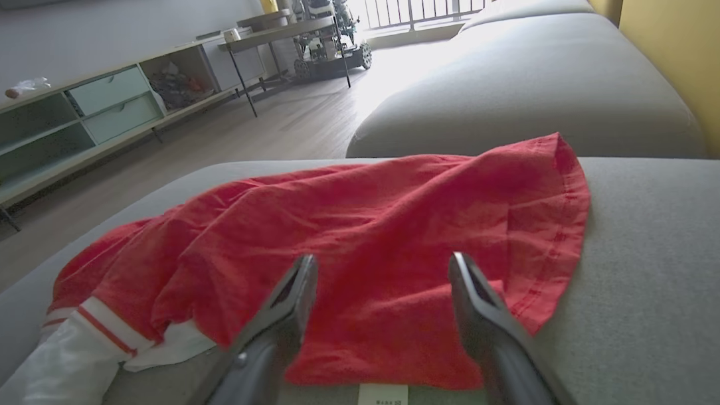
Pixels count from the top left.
extra depth of the point at (194,0) over the point at (264,271) (metres)	2.56
nearest pick (the point at (111,121), the point at (137,49))	point at (111,121)
closest to lens, the point at (20,81) or the point at (102,265)	point at (102,265)
the point at (11,165) z distance from camera (metres)	1.74
the point at (137,49) to the point at (20,81) straight line (metres)	0.75
